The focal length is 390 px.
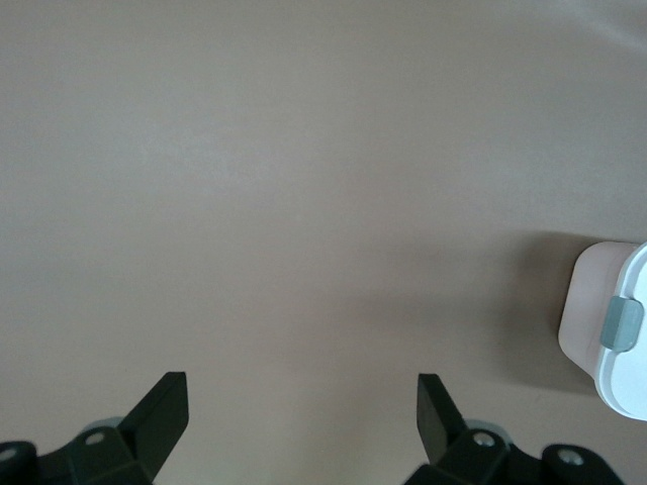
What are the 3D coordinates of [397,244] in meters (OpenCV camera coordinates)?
(0.111, -0.004, 0.614)

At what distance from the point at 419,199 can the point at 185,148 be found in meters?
0.366

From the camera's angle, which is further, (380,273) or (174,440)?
(380,273)

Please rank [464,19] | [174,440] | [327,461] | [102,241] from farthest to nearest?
[327,461] > [102,241] > [464,19] > [174,440]

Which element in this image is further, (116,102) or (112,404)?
(112,404)

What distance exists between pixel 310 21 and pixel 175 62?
210mm

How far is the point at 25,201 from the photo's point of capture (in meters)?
0.606

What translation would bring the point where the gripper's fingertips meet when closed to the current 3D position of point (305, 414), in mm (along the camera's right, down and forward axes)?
(-24, 217, 485)

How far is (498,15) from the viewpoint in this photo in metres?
0.571

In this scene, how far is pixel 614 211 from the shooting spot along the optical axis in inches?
23.88

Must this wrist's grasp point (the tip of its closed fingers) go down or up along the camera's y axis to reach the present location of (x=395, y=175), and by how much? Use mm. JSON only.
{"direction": "up", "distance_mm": 172}

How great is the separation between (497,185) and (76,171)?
0.651m

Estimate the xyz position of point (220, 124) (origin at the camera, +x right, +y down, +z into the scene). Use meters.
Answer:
(-0.160, -0.185, 0.591)

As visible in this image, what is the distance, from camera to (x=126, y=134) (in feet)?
1.946

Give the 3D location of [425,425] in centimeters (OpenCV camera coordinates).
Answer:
(3.4, 6.2, 13.5)

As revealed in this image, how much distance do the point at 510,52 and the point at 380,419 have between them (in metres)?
0.611

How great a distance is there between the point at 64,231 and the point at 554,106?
2.564 ft

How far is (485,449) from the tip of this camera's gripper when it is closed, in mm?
83

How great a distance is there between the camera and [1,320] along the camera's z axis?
63.0 cm

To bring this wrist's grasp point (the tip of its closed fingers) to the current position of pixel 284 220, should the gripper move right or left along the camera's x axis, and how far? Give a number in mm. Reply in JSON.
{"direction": "left", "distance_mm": 55}

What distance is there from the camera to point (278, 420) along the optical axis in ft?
2.136

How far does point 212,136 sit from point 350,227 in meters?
0.251

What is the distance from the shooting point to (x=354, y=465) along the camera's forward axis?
0.661 m

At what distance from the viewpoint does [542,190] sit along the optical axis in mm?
603

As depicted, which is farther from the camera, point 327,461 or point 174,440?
point 327,461

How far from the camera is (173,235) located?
2.010ft

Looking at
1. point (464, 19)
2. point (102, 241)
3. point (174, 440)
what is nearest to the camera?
point (174, 440)
